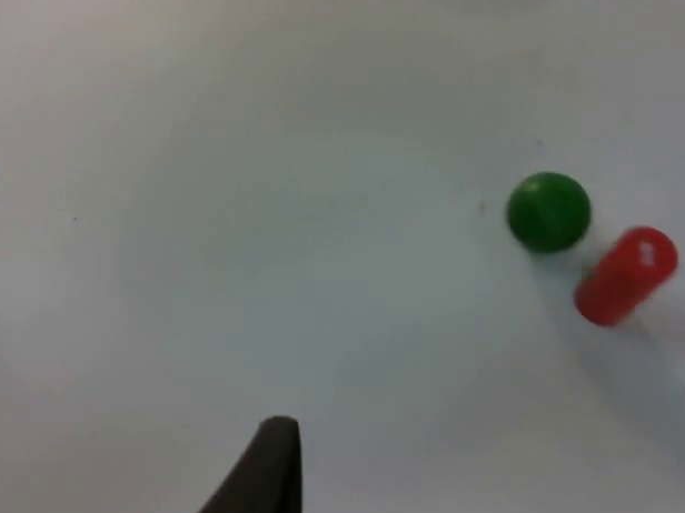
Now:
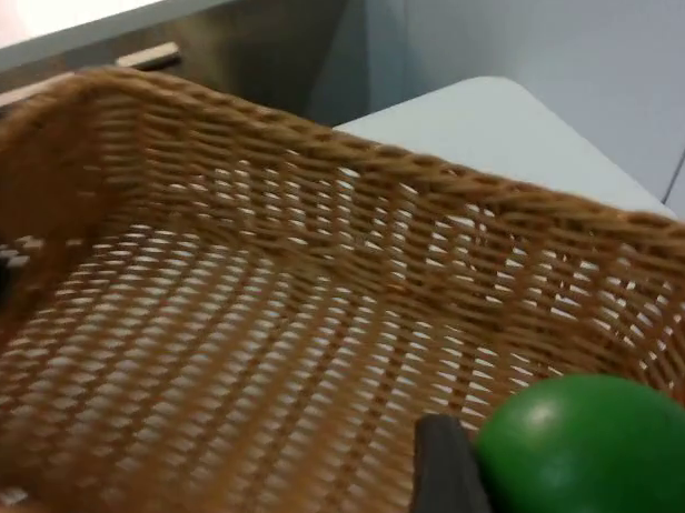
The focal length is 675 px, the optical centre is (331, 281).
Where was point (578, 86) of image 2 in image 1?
out of view
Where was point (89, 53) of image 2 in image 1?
out of view
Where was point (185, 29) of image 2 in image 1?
out of view
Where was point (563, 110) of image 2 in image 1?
out of view
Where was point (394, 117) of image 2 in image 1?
out of view
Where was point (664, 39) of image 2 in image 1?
out of view
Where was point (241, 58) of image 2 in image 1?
out of view
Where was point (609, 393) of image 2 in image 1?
moved
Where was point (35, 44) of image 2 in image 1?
out of view
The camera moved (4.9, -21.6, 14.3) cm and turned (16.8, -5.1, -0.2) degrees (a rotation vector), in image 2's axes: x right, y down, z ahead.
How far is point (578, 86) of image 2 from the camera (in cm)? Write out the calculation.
In image 1: out of view, so can't triangulate
Estimated depth ≈ 54.8 cm
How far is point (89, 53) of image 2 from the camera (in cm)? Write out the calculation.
In image 1: out of view, so can't triangulate
Estimated depth ≈ 67.8 cm
